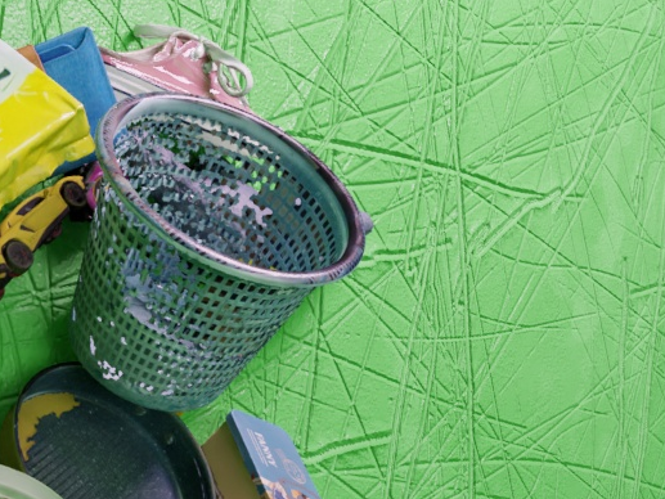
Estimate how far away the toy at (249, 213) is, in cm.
112.5
